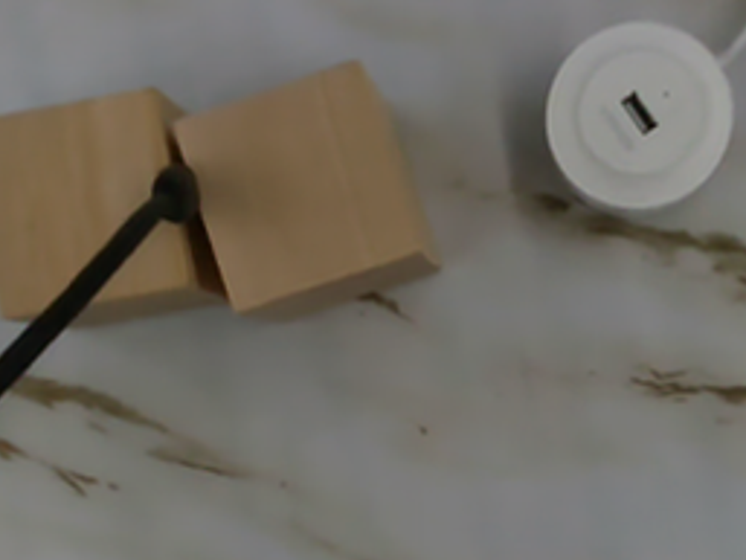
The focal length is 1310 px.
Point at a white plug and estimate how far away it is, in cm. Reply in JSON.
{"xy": [640, 103], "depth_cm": 41.9}
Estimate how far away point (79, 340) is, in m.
0.46
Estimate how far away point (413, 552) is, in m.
0.45
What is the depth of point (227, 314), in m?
0.45
